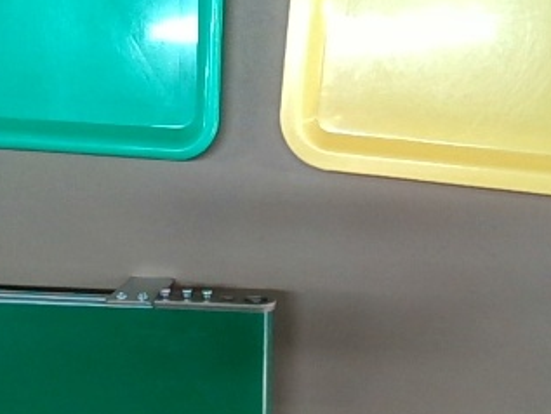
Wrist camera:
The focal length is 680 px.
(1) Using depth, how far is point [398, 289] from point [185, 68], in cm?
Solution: 23 centimeters.
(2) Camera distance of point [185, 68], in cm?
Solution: 49 centimeters.
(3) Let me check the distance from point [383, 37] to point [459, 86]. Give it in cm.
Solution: 6 centimeters.
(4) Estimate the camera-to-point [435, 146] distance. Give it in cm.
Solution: 49 centimeters.
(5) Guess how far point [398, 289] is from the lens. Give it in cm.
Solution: 50 centimeters.
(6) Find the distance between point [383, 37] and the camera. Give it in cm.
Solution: 48 centimeters.
